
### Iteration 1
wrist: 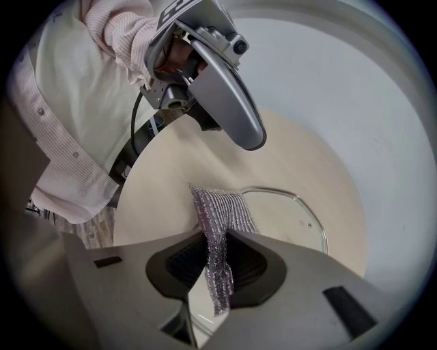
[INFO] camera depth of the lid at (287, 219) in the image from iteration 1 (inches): 7.1

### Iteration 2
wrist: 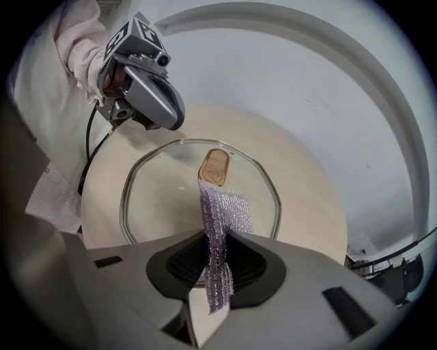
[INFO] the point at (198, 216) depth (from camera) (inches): 6.5
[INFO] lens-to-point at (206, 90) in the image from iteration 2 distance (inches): 29.4
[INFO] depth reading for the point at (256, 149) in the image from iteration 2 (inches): 13.3
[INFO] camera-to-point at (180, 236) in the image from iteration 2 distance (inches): 3.1
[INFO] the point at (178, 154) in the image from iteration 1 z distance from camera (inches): 8.3
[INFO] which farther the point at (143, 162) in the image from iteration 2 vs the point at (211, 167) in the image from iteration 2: point at (143, 162) in the image from iteration 2
